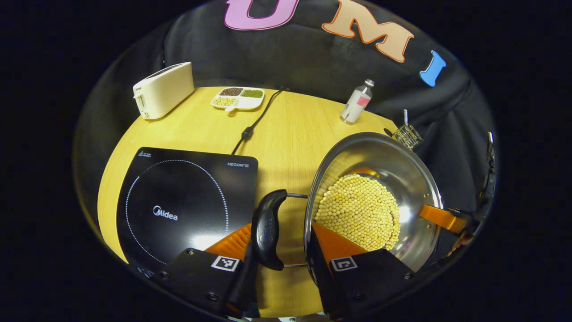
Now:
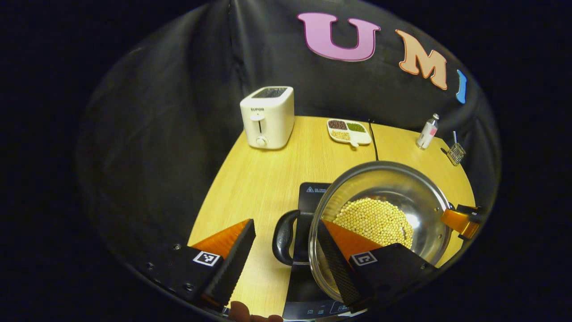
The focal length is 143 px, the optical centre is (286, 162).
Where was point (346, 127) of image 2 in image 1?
[240, 93]
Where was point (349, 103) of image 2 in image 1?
[258, 69]
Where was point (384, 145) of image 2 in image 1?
[283, 112]
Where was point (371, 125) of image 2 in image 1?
[280, 92]
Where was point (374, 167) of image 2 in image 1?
moved
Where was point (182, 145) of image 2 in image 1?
[103, 124]
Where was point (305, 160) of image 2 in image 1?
[171, 129]
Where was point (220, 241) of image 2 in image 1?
on the gripper
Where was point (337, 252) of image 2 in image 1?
on the gripper
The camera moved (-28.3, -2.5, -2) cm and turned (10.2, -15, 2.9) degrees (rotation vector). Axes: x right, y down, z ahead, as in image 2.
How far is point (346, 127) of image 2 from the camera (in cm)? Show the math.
Match in image 1: (240, 93)
Lens distortion: too large to triangulate
Depth by eye ≈ 51.2 cm
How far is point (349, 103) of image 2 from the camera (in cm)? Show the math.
Match in image 1: (258, 69)
Lens distortion: too large to triangulate
Depth by eye ≈ 54.6 cm
